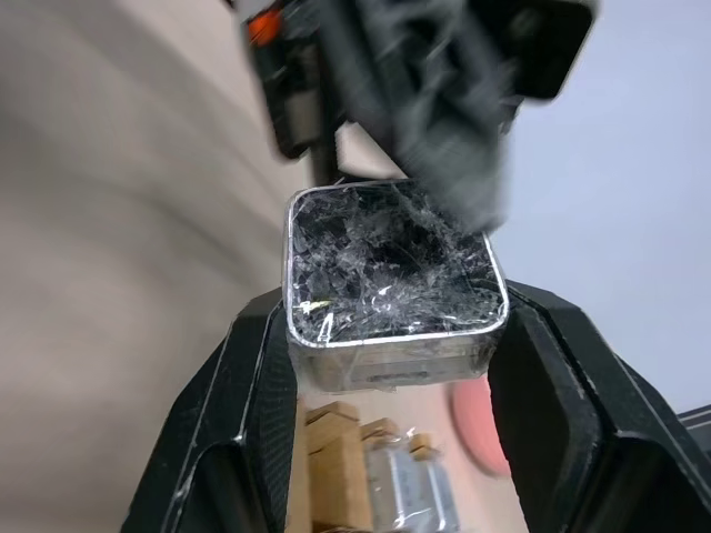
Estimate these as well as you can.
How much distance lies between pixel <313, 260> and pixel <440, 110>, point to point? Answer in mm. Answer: About 38 mm.
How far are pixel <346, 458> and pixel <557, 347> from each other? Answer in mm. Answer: About 174 mm.
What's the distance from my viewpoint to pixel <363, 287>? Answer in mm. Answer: About 88 mm.
